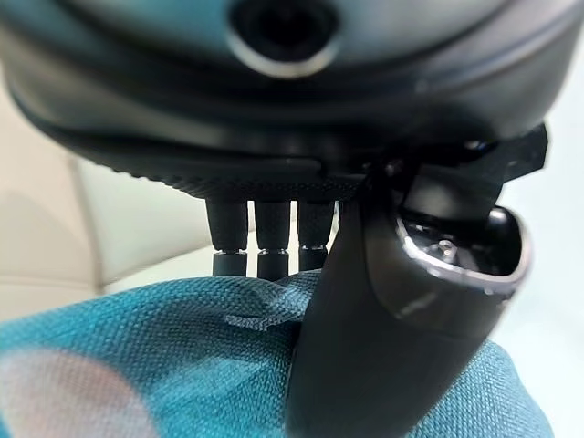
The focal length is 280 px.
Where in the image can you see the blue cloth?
(164, 357)

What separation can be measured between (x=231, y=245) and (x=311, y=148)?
0.086 m

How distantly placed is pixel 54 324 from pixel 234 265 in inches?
2.66

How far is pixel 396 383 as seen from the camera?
0.073 metres

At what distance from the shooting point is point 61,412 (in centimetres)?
8.0

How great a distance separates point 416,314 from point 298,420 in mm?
56

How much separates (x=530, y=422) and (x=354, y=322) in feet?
0.276

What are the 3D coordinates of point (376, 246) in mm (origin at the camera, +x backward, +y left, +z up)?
(-66, -17, -4)

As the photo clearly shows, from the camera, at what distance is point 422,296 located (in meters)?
0.063

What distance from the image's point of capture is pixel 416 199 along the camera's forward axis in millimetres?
66

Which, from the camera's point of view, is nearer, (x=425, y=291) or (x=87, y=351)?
(x=425, y=291)

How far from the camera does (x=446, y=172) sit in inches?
2.44

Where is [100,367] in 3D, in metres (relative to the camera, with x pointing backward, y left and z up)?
(-0.085, 0.063, -0.042)

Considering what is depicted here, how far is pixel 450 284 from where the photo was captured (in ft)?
0.199

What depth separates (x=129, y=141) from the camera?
63 mm

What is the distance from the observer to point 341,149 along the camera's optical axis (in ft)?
0.215

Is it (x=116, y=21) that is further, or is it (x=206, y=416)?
(x=206, y=416)

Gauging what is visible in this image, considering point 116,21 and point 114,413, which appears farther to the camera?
point 114,413
